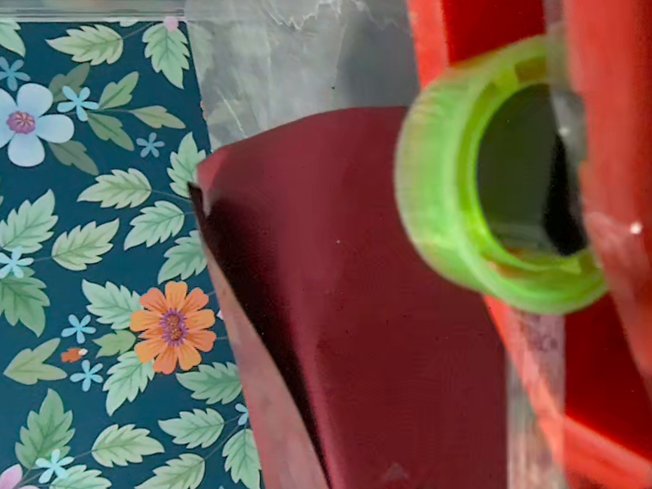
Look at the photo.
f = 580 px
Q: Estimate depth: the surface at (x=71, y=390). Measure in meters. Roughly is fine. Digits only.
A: 0.82
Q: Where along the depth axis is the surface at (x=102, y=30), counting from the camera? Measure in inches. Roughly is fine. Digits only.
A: 32
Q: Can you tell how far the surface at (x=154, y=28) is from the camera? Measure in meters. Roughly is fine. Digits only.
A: 0.84
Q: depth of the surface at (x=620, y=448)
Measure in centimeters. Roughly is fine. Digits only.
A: 9
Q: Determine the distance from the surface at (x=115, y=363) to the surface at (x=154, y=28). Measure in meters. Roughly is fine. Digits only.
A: 0.39
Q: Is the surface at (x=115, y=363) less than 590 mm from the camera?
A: nope
